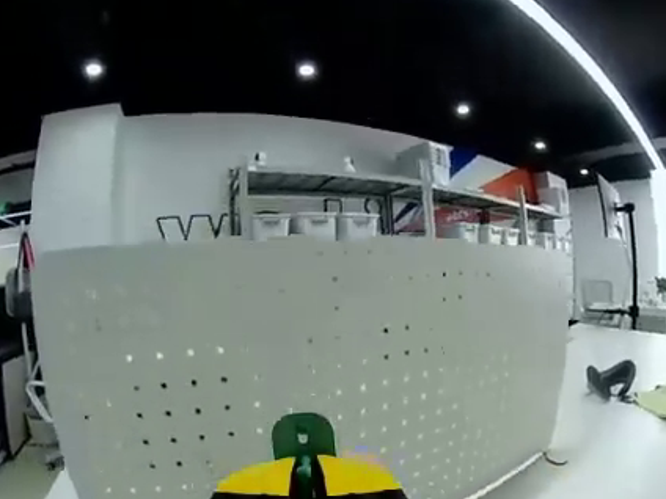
The actual distance between the white perforated mounting plate @ [308, 342] and pixel [498, 222] is close to 4.2 m.
The actual distance between pixel [523, 83] and the green hook @ [303, 435] is close to 3.7 m.
The actual distance between pixel [567, 402] and pixel [120, 242] is close to 2.8 m.
The actual distance between pixel [556, 201] and pixel [316, 157] is close to 3.5 m.
Looking at the green hook @ [303, 435] and the white perforated mounting plate @ [308, 342], the one further back is the white perforated mounting plate.
The scene depth at pixel [201, 457] is 0.2 m.
